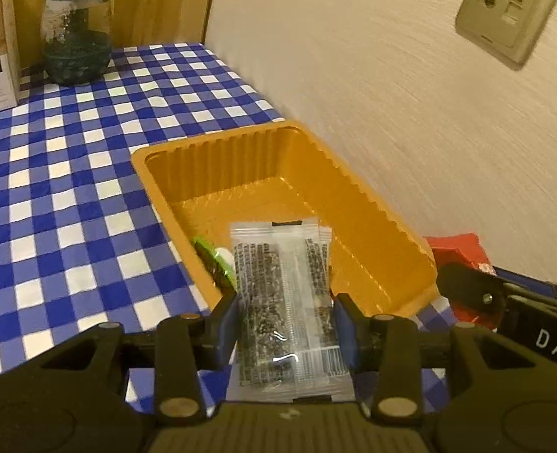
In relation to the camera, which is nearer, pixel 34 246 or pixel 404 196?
pixel 34 246

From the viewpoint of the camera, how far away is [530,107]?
26.8 centimetres

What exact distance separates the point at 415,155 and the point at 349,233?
0.383 feet

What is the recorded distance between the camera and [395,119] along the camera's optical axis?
0.403 meters

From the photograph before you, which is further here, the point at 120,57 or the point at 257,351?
the point at 120,57

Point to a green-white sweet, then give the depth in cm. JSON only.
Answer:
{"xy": [219, 261], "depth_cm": 30.7}

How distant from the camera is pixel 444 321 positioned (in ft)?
1.189

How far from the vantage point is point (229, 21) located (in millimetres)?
623

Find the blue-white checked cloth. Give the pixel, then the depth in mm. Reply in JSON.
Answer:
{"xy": [24, 194], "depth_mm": 355}

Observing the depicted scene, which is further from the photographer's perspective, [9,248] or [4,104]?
[4,104]

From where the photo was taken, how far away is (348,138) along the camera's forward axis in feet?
1.559

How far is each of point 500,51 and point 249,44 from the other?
44.3cm

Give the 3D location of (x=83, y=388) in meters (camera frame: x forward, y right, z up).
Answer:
(0.061, -0.039, -0.032)

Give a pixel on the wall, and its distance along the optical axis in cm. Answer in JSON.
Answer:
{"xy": [448, 119], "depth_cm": 34.7}

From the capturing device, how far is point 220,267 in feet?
1.008

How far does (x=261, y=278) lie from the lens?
0.151m

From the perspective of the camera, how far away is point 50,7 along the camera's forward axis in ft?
1.340

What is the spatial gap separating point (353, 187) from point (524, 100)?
0.200m

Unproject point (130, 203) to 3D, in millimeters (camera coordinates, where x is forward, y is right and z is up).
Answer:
(385, -162, 25)

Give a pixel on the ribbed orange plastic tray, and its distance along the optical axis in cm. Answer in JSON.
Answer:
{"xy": [289, 144], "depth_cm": 44.5}

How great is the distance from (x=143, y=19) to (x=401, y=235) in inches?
24.06
